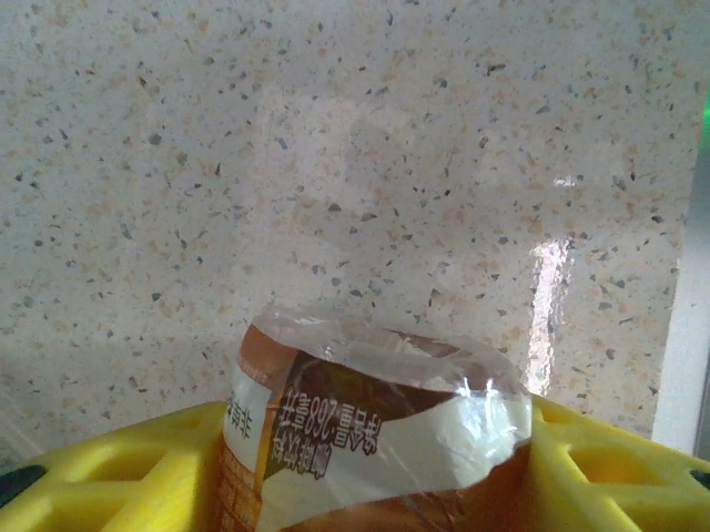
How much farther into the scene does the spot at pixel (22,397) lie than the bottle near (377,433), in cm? 6.4cm
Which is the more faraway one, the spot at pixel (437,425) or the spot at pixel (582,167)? the spot at pixel (582,167)
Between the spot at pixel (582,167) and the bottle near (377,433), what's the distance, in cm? 9.7cm
